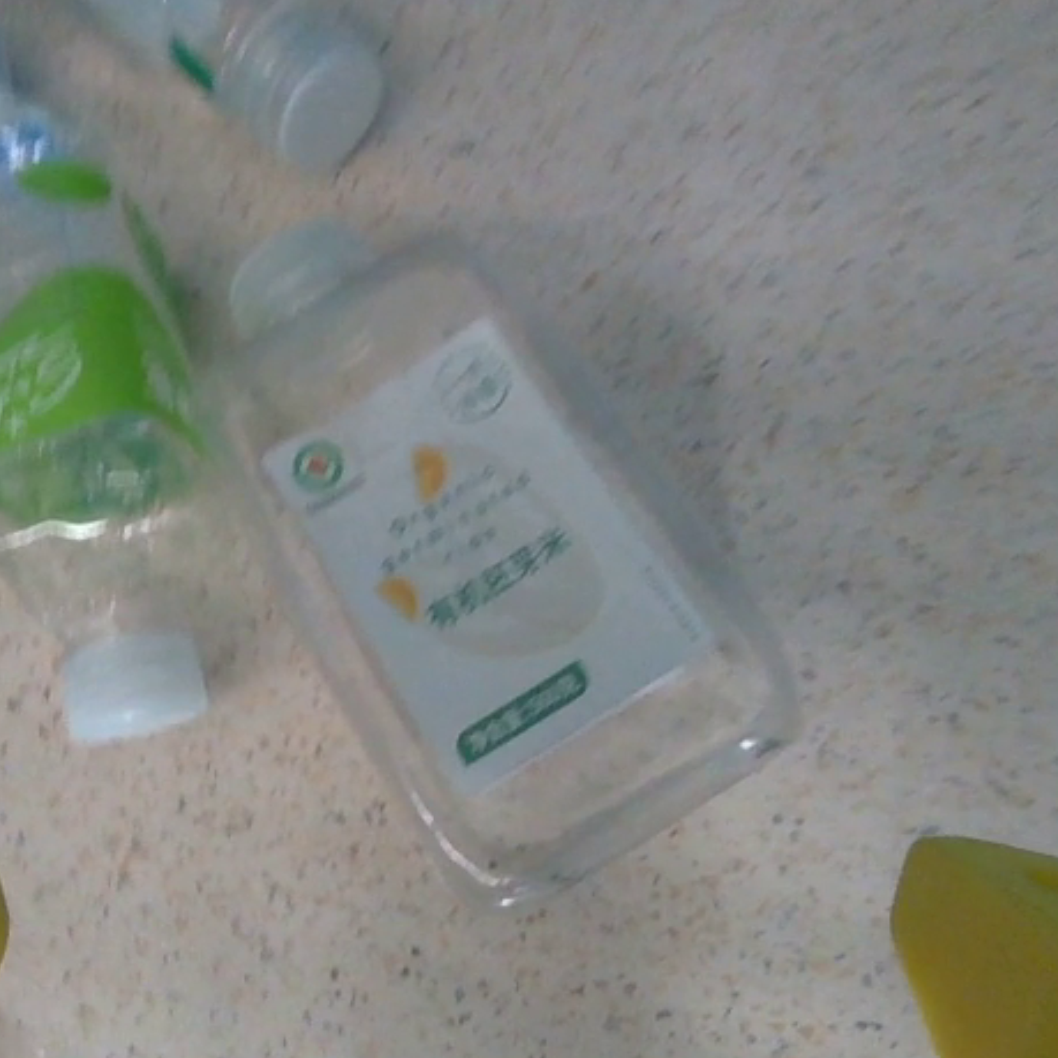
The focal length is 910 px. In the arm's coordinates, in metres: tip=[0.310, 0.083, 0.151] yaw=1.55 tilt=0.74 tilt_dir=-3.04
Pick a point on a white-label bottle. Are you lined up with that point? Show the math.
White-label bottle: at (499, 586)
Going straight down, the gripper lands at: (495, 846)
Error right in the picture ≈ 0.002 m
Error up in the picture ≈ 0.052 m
Picture right, in the arm's axes = (cos(yaw), sin(yaw)) = (cos(1.55), sin(1.55)) = (0.021, 1.000)
Picture up, in the arm's axes = (-sin(yaw), cos(yaw)) = (-1.000, 0.021)
Move = error right × picture right + error up × picture up = 0.002 × (0.021, 1.000) + 0.052 × (-1.000, 0.021) = (-0.052, 0.003) m
Target = tip + move = (0.310, 0.083) + (-0.052, 0.003) = (0.258, 0.086) m
Length of the move = √((-0.052)² + 0.003²) = 0.052 m
Lined up (within 0.02 m)? 0.052 ≥ 0.02, so no
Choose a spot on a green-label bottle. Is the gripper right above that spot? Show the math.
Green-label bottle: at (72, 404)
Going straight down, the gripper lands at: (495, 846)
Error right in the picture ≈ -0.093 m
Error up in the picture ≈ 0.096 m
Picture right, in the arm's axes = (cos(yaw), sin(yaw)) = (cos(1.55), sin(1.55)) = (0.021, 1.000)
Picture up, in the arm's axes = (-sin(yaw), cos(yaw)) = (-1.000, 0.021)
Move = error right × picture right + error up × picture up = -0.093 × (0.021, 1.000) + 0.096 × (-1.000, 0.021) = (-0.098, -0.091) m
Target = tip + move = (0.310, 0.083) + (-0.098, -0.091) = (0.212, -0.008) m
Length of the move = √((-0.098)² + (-0.091)²) = 0.134 m
Lined up (within 0.02 m)? 0.134 ≥ 0.02, so no
